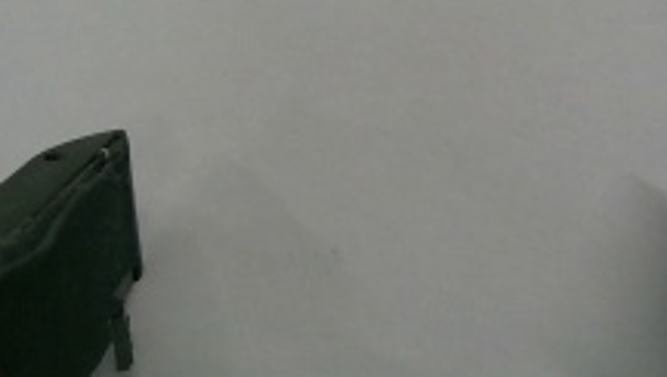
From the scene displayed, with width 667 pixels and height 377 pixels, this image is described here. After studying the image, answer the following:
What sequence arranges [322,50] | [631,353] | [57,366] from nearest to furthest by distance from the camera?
[57,366]
[631,353]
[322,50]

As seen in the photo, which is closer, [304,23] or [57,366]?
[57,366]

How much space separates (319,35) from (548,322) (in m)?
0.061

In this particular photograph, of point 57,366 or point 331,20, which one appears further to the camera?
point 331,20

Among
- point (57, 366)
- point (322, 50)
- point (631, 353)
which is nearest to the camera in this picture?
point (57, 366)

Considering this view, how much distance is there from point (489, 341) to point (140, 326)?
5.1 cm

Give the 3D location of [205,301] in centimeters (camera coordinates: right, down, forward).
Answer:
(-1.9, 1.6, 10.2)

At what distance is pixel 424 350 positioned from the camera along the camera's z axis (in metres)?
0.098

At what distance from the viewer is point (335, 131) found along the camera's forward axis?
11.1cm

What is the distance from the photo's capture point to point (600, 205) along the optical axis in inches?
4.14

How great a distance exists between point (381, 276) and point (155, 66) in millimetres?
54

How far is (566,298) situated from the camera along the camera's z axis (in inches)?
3.94

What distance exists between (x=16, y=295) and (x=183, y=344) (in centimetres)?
3.9

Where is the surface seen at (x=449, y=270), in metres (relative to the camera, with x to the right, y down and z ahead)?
(0.018, 0.012, 0.102)

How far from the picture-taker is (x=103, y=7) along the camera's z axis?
0.404 ft

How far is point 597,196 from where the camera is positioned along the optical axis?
0.106 metres

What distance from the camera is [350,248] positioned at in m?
0.104

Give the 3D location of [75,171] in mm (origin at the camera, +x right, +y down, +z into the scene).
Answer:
(-29, -2, 77)

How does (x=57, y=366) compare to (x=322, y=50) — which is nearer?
(x=57, y=366)

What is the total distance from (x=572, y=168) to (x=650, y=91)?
21mm

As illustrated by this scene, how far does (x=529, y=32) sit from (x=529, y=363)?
58 millimetres

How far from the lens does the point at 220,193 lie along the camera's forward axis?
108 millimetres

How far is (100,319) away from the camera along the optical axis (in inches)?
3.19
